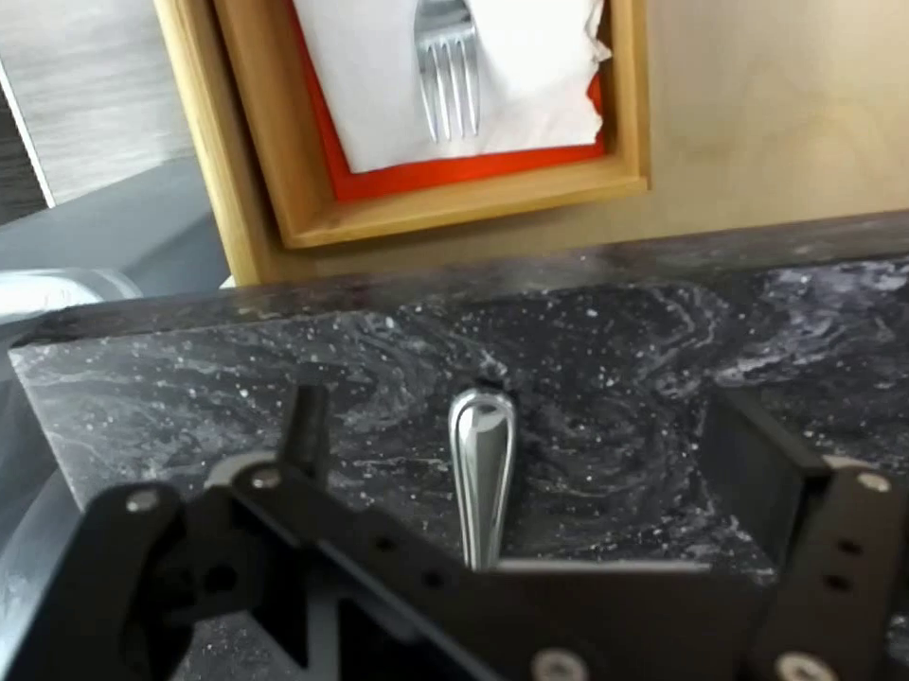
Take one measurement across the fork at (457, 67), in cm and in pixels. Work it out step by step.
Physical size ≈ 2.7 cm
Edge pixels: (418, 73), (479, 65)
Size in pixels = √((479 - 418)² + (73 - 65)²) = 62 px
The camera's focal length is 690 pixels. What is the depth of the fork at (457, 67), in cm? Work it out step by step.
Distance from the camera = focal length · physical size / size in pixels = 690 · 2.7 / 62 = 30.0 cm
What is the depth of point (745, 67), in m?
0.30
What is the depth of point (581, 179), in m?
0.29
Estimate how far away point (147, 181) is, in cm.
92.7
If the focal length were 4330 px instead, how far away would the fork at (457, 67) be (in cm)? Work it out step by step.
Distance from the camera = focal length · physical size / size in pixels = 4330 · 2.7 / 62 = 188.6 cm
